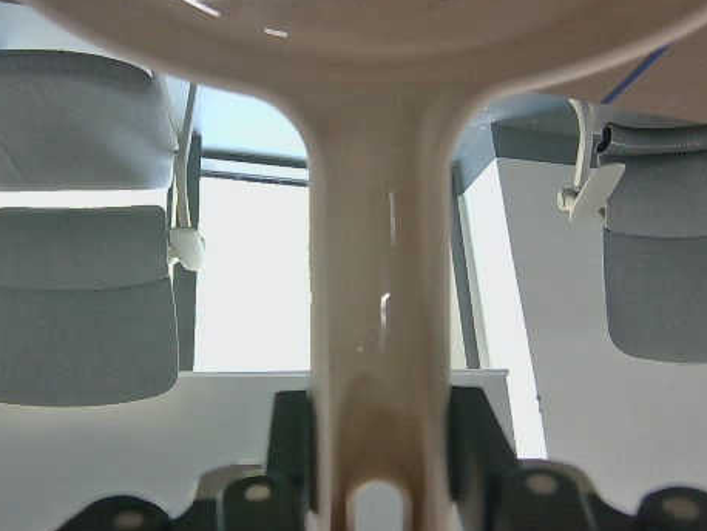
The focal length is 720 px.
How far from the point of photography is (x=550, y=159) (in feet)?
7.018

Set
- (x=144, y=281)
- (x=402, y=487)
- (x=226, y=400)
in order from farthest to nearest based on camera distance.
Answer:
(x=226, y=400) > (x=144, y=281) > (x=402, y=487)

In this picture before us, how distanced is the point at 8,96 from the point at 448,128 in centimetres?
125.8

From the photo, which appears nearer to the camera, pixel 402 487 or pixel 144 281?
pixel 402 487

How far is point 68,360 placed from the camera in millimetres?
1491

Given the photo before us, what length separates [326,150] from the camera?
15.1 cm

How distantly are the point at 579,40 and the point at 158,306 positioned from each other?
4.773 feet

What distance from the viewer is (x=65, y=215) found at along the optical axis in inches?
61.48

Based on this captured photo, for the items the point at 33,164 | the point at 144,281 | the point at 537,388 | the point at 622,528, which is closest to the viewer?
the point at 622,528

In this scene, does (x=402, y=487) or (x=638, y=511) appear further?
(x=402, y=487)

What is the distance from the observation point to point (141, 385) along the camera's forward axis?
1.499 m

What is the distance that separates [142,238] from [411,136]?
1478 mm

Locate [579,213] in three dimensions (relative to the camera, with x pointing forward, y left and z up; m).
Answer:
(1.408, -0.436, 0.101)

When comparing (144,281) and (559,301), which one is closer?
(144,281)

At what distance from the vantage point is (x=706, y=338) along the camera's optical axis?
4.661 ft

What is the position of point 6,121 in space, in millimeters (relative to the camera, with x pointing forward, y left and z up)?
(1283, 631, 263)

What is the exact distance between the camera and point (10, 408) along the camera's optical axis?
1624 millimetres

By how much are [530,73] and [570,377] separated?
6.079ft

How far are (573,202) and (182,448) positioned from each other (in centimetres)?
102.4

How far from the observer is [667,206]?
1444 mm

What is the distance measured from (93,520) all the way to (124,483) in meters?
1.667

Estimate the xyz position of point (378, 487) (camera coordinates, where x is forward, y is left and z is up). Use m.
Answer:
(0.144, -0.005, -0.044)

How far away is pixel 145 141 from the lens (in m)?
1.369
